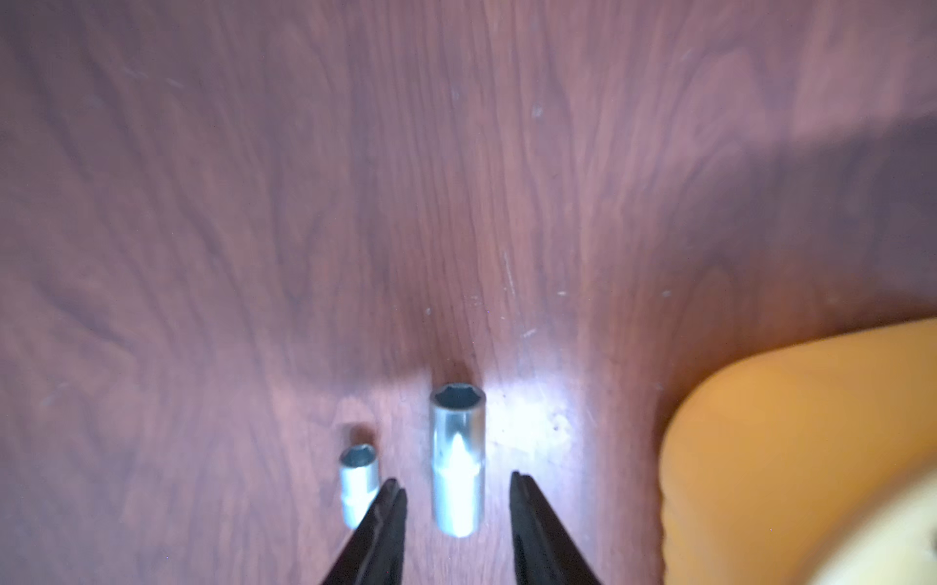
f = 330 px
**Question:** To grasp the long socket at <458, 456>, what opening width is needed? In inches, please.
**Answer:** 0.7 in

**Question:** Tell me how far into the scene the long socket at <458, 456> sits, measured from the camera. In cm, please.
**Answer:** 11.1 cm

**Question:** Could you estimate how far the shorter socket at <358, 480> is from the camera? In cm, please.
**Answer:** 11.8 cm

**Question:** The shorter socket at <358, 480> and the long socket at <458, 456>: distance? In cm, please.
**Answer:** 3.8 cm

